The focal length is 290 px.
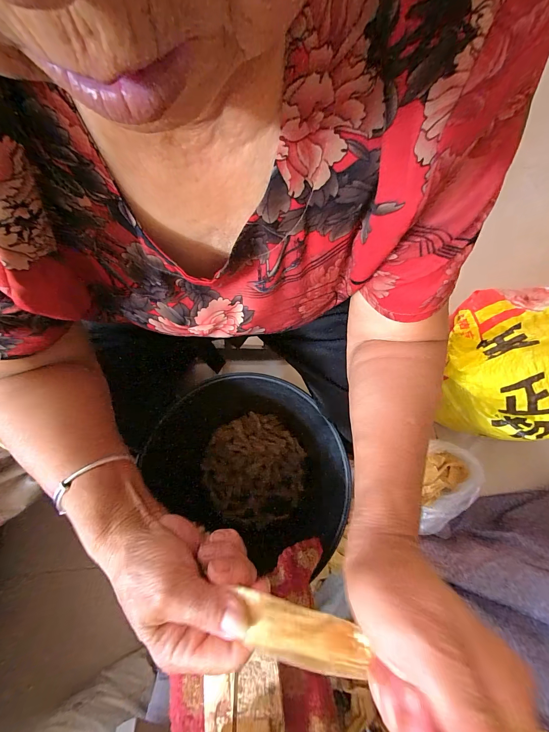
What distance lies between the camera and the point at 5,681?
630 mm

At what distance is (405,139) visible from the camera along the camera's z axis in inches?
5.82

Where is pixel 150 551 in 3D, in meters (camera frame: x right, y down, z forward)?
(-0.081, 0.121, 0.190)

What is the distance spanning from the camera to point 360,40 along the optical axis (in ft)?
0.442

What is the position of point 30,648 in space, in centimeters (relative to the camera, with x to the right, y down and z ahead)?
(-58.0, 67.0, 68.8)

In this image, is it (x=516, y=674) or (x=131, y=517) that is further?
(x=131, y=517)

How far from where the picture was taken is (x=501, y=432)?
0.618 meters

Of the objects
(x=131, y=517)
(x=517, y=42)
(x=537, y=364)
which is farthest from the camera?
(x=537, y=364)

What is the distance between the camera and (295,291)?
25.8cm

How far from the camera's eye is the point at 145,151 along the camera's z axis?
0.162 metres

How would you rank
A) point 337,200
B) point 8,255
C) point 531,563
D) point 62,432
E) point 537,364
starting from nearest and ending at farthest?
1. point 8,255
2. point 337,200
3. point 62,432
4. point 537,364
5. point 531,563

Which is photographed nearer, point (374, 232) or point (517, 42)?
point (517, 42)

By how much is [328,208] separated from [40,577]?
108.0cm

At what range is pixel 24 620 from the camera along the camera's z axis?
69.7 centimetres

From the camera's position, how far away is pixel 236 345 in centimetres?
81.1

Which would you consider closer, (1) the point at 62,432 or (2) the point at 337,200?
(2) the point at 337,200

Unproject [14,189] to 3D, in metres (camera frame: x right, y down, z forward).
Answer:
(-0.128, -0.087, 0.143)

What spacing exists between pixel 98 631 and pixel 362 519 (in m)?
1.061

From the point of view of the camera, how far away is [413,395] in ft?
0.802

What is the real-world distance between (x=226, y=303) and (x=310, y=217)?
11.3 cm

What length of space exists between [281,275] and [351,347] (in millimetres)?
135

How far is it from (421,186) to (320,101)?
0.068 metres

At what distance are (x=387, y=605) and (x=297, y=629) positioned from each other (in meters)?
0.064
